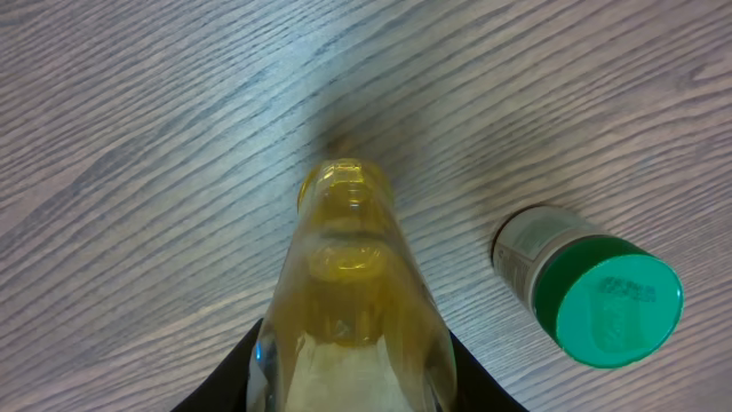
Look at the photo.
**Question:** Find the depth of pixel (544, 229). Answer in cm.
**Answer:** Pixel (544, 229) sits about 22 centimetres away.

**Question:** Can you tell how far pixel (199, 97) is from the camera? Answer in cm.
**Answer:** Maybe 22 centimetres.

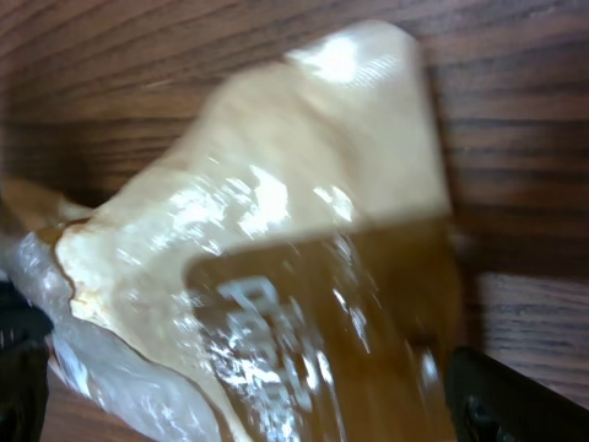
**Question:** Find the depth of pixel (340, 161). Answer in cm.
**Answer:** Pixel (340, 161) sits about 11 centimetres away.

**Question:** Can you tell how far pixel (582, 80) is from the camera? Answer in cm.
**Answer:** Maybe 9 centimetres.

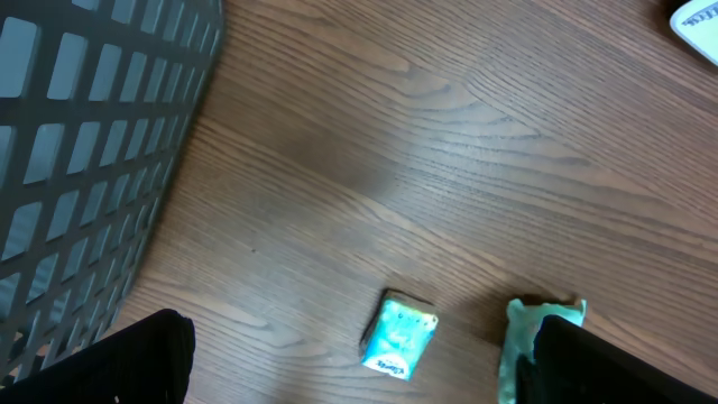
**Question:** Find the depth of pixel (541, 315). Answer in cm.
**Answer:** Pixel (541, 315) sits about 34 centimetres away.

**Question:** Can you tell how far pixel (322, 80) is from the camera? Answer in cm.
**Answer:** Maybe 32 centimetres.

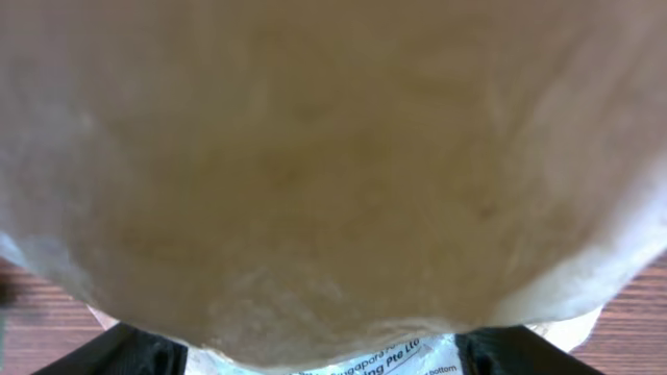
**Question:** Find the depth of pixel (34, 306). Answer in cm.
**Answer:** Pixel (34, 306) sits about 12 centimetres away.

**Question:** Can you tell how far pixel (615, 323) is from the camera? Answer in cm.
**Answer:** Maybe 12 centimetres.

